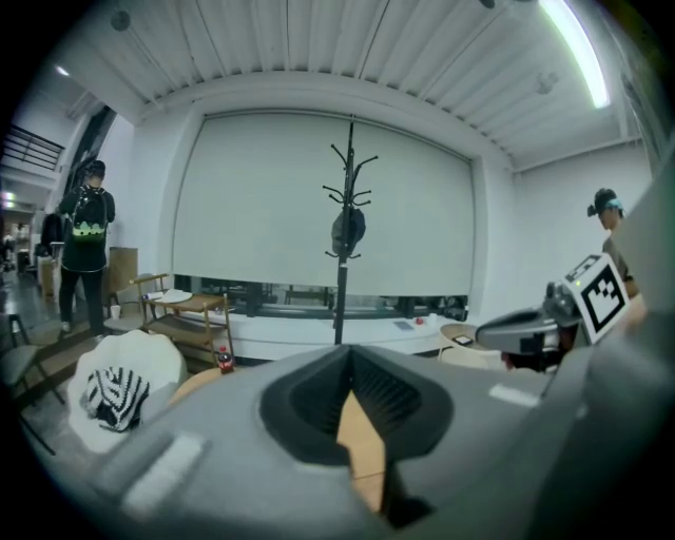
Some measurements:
camera depth of the spot at (429, 329) (meters) = 1.4
depth of the spot at (486, 194) (meters) = 1.5
viewer distance to the spot at (235, 286) (meters) = 1.4
closer to viewer the spot at (421, 266) vs the spot at (267, 360) = spot at (267, 360)
the spot at (429, 329) ↔ the spot at (486, 194) distance (meters) = 1.8
depth reading for the spot at (351, 270) (meters) = 1.4
estimated depth of the spot at (384, 131) (meters) = 1.4
